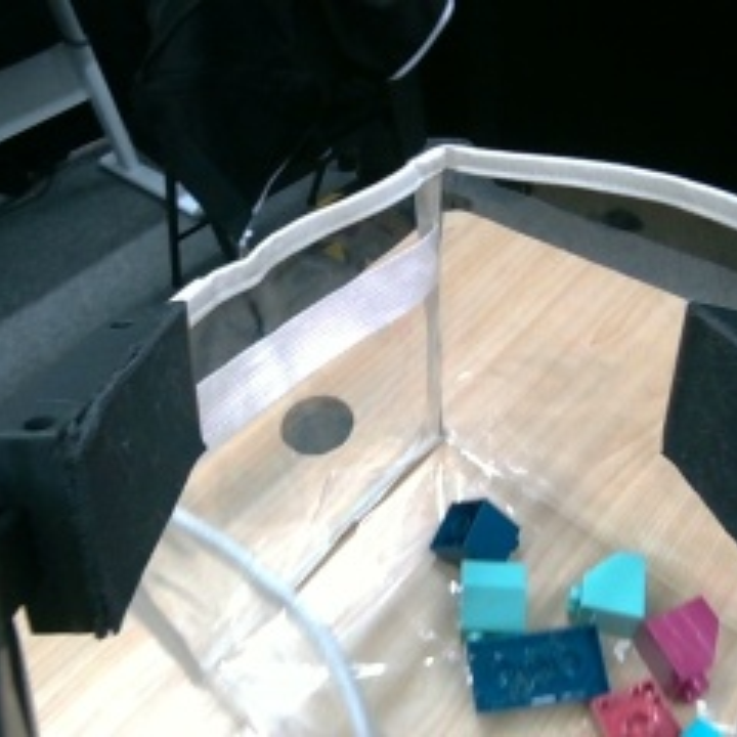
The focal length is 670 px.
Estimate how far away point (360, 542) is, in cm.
38.8
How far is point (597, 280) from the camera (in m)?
0.520
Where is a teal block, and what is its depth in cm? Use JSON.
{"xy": [606, 597], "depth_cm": 31.7}
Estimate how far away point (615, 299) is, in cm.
50.6
